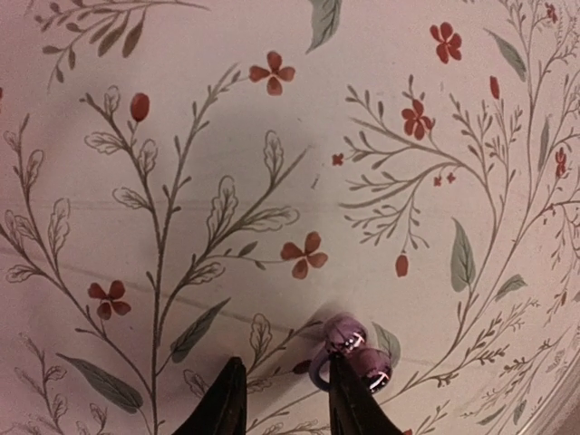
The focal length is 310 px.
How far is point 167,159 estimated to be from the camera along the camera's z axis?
80 millimetres

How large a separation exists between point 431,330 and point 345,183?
7.3cm

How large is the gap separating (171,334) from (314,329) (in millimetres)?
47

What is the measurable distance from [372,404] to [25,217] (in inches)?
4.38

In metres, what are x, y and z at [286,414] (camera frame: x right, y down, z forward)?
(0.000, 0.078, 0.103)

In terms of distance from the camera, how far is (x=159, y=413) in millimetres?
92

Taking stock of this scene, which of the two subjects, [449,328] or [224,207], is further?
[449,328]

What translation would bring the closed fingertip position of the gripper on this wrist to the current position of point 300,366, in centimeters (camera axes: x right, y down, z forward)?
(0.4, 0.2, 0.6)

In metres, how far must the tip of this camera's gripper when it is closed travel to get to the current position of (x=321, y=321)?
0.020

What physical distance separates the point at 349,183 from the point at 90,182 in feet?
0.252

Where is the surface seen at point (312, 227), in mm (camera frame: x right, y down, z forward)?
(7, 4, 92)

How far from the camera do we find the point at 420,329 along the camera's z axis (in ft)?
0.358

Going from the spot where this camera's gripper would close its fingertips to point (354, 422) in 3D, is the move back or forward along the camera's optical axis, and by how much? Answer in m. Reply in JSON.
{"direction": "back", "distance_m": 0.035}

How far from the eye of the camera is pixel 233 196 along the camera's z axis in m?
0.085

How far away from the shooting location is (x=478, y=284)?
11.3 centimetres

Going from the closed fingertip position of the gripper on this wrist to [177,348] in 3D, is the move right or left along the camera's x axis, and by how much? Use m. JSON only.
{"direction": "left", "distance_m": 0.036}

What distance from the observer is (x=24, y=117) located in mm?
67

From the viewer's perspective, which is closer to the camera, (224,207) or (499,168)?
(224,207)

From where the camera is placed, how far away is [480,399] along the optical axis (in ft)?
0.435

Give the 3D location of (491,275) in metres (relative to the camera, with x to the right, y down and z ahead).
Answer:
(0.090, 0.028, 0.115)

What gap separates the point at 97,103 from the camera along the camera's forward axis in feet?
0.238

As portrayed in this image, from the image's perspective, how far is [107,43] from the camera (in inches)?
2.75

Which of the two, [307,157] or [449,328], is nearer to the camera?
[307,157]

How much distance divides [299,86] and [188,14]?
4.0cm

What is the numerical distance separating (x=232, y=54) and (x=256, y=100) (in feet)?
0.050
